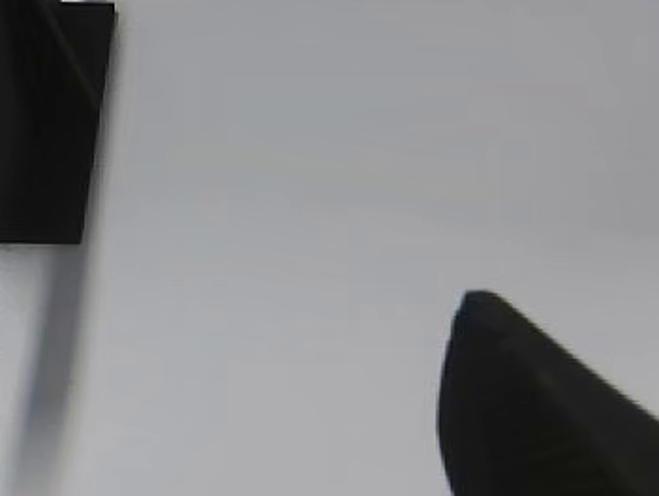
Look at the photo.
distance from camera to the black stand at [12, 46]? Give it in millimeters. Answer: 378 millimeters
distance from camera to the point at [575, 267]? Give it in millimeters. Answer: 419 millimeters
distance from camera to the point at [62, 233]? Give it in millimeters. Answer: 401 millimeters
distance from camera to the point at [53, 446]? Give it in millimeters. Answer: 351 millimeters
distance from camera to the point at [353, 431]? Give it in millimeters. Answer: 367 millimeters
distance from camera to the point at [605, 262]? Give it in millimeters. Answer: 421 millimeters
